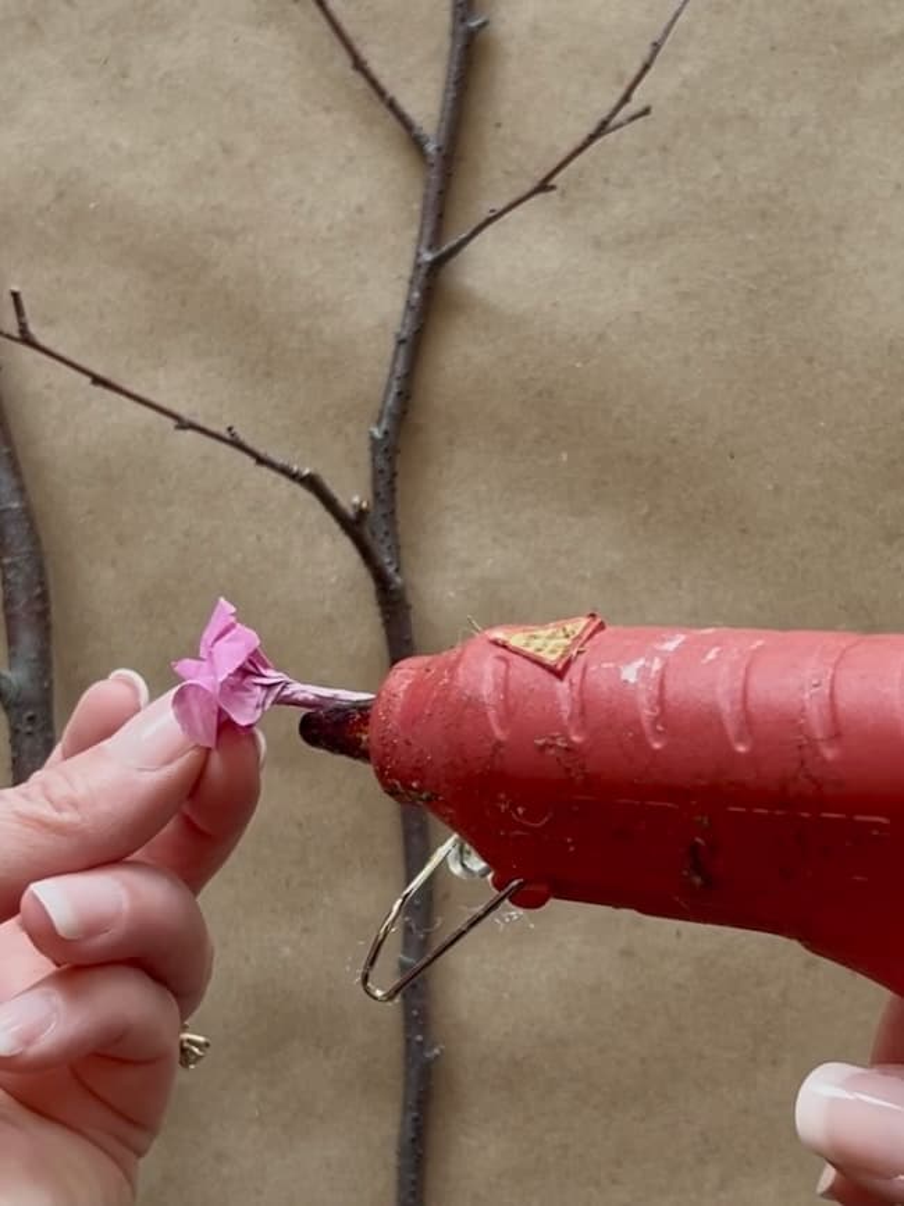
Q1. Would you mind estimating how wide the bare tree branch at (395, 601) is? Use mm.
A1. 6 mm

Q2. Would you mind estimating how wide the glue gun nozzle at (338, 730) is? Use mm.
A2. 7 mm

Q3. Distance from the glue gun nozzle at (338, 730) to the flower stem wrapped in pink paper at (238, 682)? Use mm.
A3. 19 mm

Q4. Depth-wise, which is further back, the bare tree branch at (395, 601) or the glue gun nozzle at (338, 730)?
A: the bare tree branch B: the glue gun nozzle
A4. A

